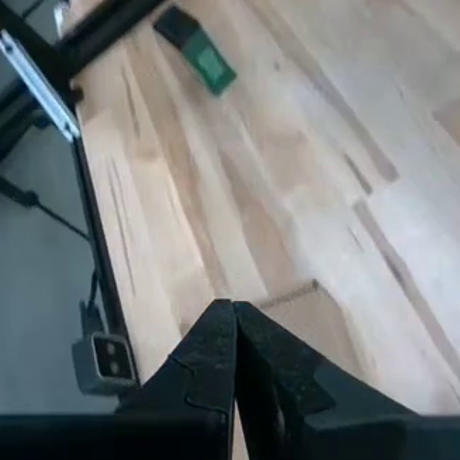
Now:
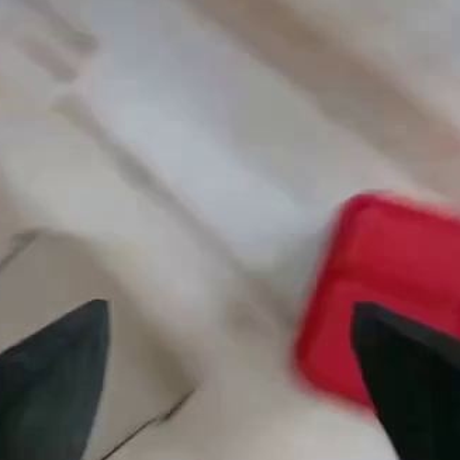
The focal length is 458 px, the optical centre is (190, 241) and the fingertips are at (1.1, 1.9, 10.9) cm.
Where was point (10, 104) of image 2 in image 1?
[318, 194]
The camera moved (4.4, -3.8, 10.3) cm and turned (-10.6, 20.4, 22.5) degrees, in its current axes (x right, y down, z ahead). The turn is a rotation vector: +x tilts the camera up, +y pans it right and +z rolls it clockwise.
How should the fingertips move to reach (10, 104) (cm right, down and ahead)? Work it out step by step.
Match in image 1: (318, 194)
Lens distortion: small
With the camera's turn undone = (318, 194) rotated by (10.6, -20.4, -22.5) degrees = (112, 95)
Parallax in x = 112 - 10 = 102 px
Pixels from centre = 112 - 190 = -78 px
Depth = (focal length · move right - pixels from centre · move ahead) / parallax = (458 · 4.4 - (-78) · 10.3) / 102 = (2015.2 - (-803.4)) / 102 = 2818.6 / 102 = 27.6 cm
Right of the camera = (x - centre x) · depth / focal length = (10 - 190) · 27.6 / 458 = -10.8 cm
Down from the camera = (y - centre y) · depth / focal length = (104 - 241) · 27.6 / 458 = -8.3 cm
Offset = (right, down, depth) - fingertips = (-10.8, -8.3, 27.6) - (1.1, 1.9, 10.9) = (-11.9, -10.2, 16.7) cm
Between the fingers? no
